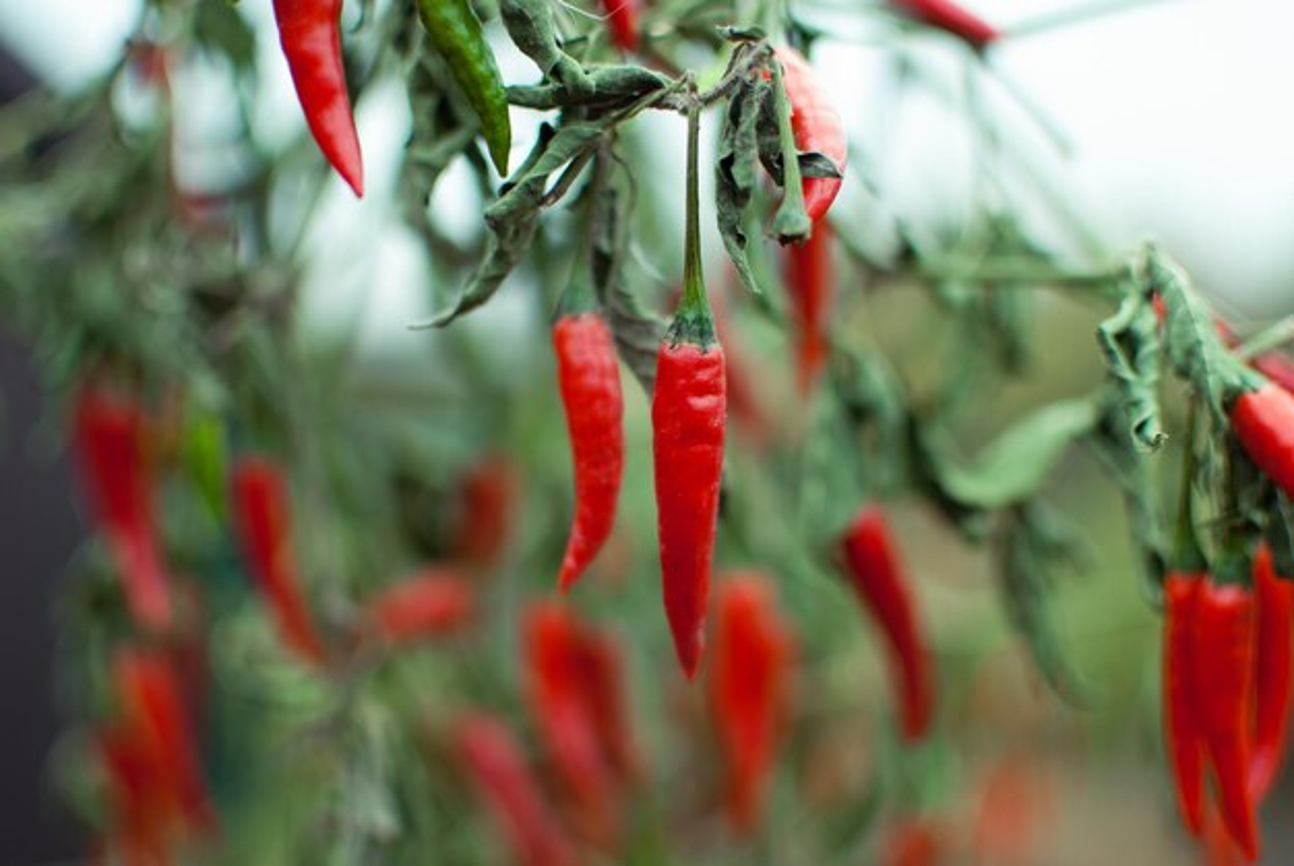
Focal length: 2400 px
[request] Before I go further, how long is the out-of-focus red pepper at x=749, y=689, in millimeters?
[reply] approximately 60 mm
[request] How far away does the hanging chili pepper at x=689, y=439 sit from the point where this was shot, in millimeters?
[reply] approximately 363 mm
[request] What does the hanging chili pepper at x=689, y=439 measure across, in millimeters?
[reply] approximately 11 mm
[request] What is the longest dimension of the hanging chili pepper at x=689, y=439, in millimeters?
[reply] approximately 86 mm
